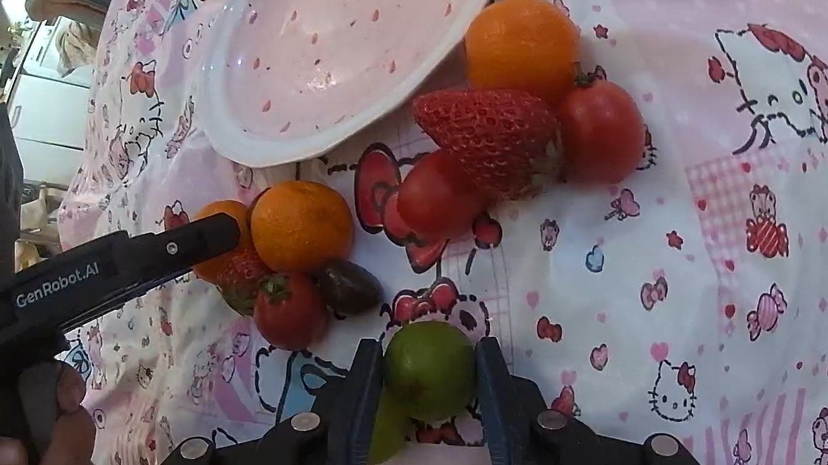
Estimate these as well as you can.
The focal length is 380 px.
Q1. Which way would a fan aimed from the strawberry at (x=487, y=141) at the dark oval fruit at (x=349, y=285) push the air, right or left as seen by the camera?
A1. Left.

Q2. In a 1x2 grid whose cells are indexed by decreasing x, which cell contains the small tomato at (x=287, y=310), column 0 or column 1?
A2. Column 1.

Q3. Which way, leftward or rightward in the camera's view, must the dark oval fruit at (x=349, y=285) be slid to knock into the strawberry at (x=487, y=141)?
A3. Rightward.

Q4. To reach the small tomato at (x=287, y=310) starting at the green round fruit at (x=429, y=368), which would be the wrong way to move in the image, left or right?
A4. Right.

